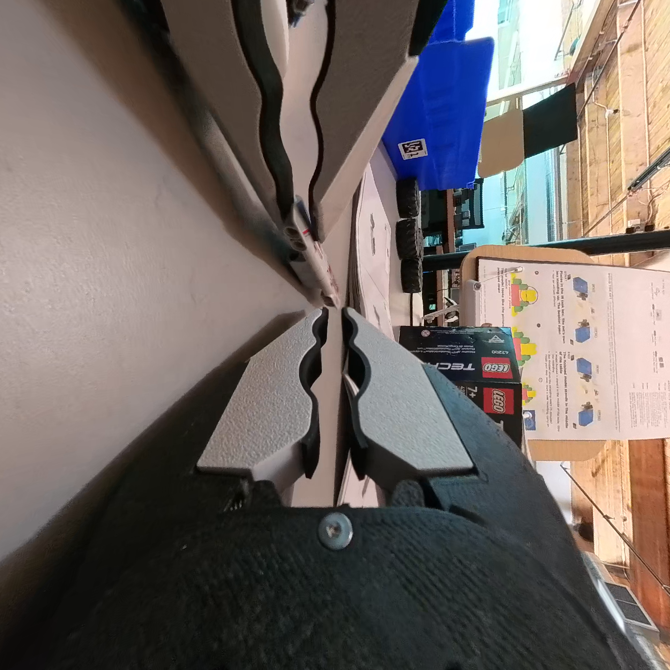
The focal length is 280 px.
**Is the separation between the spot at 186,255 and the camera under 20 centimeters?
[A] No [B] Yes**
B

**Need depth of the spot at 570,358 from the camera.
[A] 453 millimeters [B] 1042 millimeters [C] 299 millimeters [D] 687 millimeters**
A

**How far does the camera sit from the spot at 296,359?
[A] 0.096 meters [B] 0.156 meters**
A

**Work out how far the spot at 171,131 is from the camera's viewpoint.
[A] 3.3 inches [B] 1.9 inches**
A

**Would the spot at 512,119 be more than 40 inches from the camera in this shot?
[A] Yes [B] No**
A

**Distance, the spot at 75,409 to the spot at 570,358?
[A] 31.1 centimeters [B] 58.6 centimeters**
B

